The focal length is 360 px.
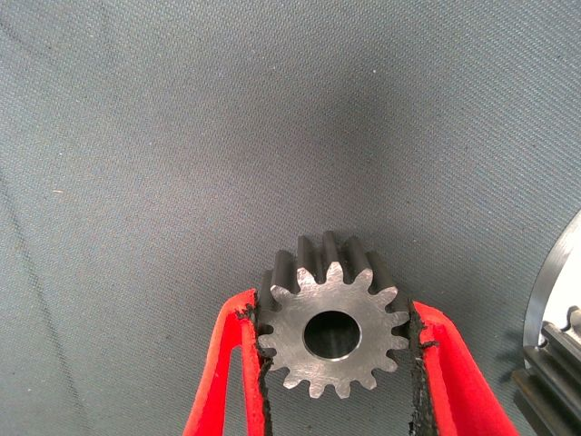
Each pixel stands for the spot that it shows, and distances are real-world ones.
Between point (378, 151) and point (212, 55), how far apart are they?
0.054m

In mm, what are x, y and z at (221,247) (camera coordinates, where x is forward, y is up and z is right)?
(114, -8, -24)

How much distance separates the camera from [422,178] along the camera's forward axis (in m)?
0.108

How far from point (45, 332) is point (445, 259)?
0.459 feet

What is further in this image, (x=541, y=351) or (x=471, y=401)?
(x=541, y=351)

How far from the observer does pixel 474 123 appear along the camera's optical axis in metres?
0.103

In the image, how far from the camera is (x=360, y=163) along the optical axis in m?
0.106

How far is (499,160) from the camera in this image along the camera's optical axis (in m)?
0.106

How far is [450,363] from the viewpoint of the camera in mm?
72

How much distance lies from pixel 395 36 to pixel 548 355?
0.362 ft

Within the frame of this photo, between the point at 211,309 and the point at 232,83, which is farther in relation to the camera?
the point at 211,309

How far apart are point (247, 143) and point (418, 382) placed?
7.7 cm

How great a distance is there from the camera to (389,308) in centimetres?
8.8

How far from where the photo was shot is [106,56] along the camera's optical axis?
98 mm

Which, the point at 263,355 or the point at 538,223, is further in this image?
the point at 538,223

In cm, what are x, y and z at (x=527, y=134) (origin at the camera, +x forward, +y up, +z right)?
(10.4, 2.6, 6.9)

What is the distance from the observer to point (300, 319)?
3.35 inches

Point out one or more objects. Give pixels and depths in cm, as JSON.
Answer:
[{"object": "smaller gear", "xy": [331, 337], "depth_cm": 9.4}]
